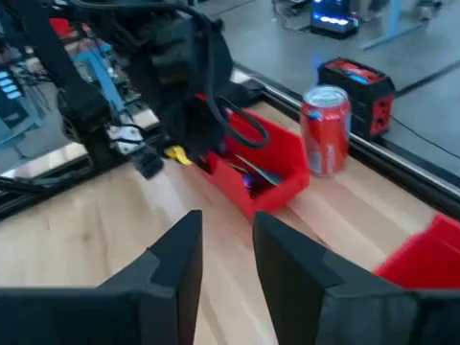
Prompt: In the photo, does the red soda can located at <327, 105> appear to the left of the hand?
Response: no

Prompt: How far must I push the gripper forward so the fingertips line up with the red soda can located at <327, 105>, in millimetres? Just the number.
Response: 316

